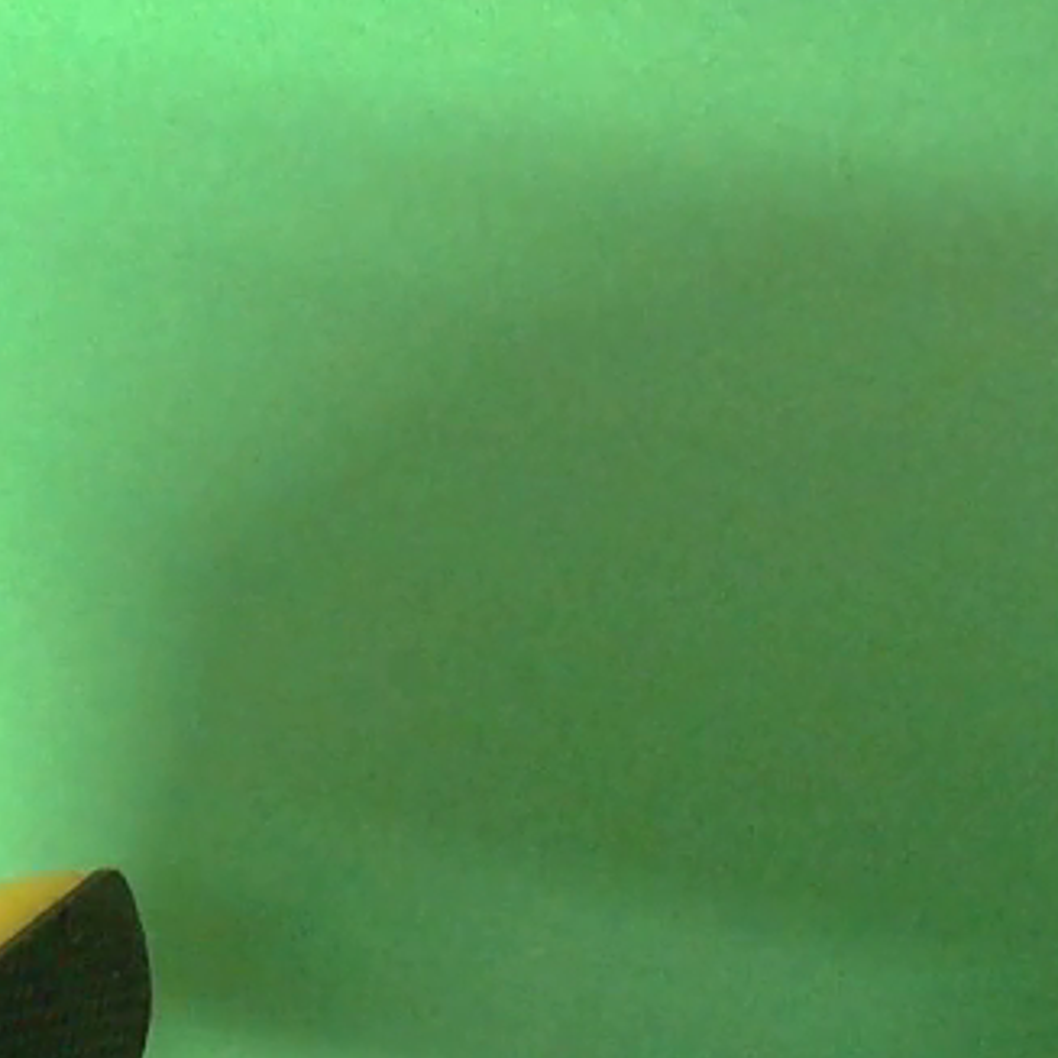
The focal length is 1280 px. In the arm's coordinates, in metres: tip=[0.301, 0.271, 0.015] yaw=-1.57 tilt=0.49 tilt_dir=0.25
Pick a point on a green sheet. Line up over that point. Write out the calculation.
Green sheet: at (674, 360)
Spot straight below the gripper: (716, 906)
Offset right in the image ≈ -0.002 m
Offset up in the image ≈ 0.042 m
Image right, in the arm's axes = (cos(yaw), sin(yaw)) = (cos(-1.57), sin(-1.57)) = (0.001, -1.000)
Image up, in the arm's axes = (-sin(yaw), cos(yaw)) = (1.000, 0.001)
Move = offset right × image right + offset up × image up = -0.002 × (0.001, -1.000) + 0.042 × (1.000, 0.001) = (0.042, 0.002) m
Target = tip + move = (0.301, 0.271) + (0.042, 0.002) = (0.343, 0.273) m
Distance to move = √(0.042² + 0.002²) = 0.042 m
Already lined up (within 0.02 m)? 0.042 ≥ 0.02, so no
